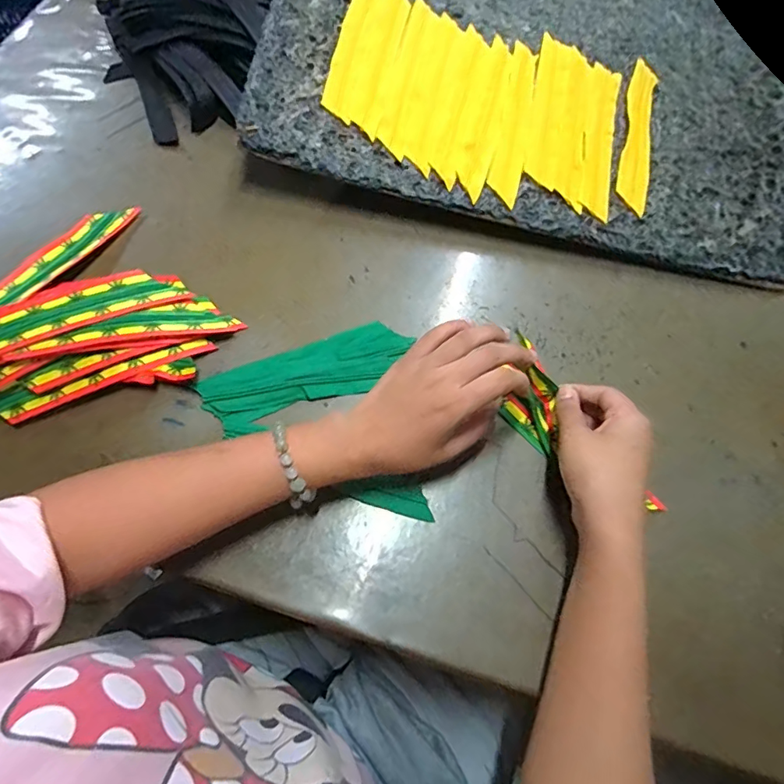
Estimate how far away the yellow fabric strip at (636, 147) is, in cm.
48.4
